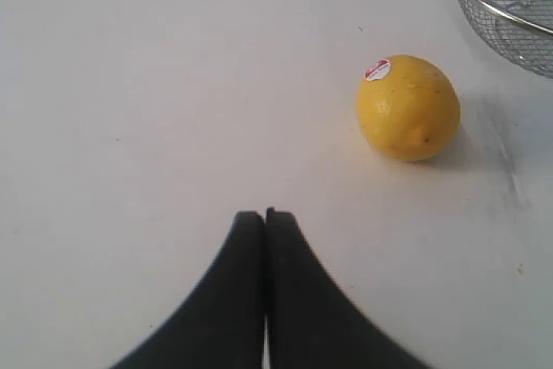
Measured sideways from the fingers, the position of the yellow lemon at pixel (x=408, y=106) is 3.0in to the right.
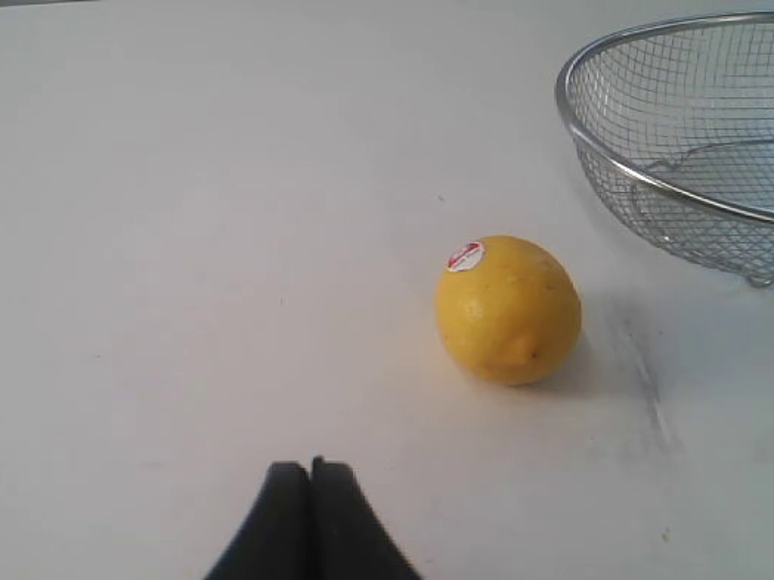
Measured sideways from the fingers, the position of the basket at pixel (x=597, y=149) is 5.0in to the right.
